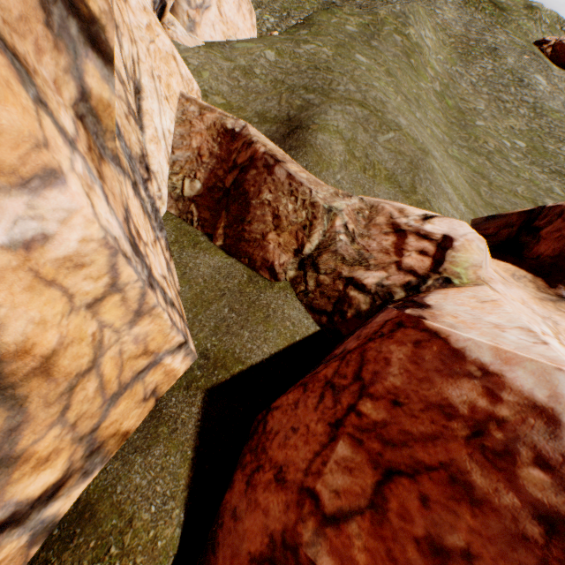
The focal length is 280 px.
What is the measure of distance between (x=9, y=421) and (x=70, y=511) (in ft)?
8.98

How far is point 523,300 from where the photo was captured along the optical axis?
287 inches

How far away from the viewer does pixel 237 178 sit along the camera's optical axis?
376 inches

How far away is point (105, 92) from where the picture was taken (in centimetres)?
448

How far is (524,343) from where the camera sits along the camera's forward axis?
395 cm

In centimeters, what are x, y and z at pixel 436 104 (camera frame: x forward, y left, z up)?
(2275, -1241, 1433)

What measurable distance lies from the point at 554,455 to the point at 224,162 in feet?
36.3

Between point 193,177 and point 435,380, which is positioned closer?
point 435,380

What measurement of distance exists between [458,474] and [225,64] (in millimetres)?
20052

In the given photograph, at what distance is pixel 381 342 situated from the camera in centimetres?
463

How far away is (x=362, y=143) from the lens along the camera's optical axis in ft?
40.7

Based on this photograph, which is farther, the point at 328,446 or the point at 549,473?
the point at 328,446

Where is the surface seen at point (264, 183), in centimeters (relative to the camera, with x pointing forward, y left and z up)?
(883, 57, 310)

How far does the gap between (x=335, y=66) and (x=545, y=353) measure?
65.3ft

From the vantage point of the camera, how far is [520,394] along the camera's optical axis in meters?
3.32

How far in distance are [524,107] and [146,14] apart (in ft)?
112

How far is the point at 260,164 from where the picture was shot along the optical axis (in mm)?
8977

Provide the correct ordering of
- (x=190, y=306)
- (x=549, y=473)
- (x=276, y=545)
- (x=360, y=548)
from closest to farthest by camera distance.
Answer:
(x=549, y=473) → (x=360, y=548) → (x=276, y=545) → (x=190, y=306)

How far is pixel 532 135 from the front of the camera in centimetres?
2411

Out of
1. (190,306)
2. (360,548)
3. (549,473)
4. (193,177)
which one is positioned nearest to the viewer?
(549,473)

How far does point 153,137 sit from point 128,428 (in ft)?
28.9

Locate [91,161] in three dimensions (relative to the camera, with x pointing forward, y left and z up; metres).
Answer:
(4.00, 2.71, 1.72)
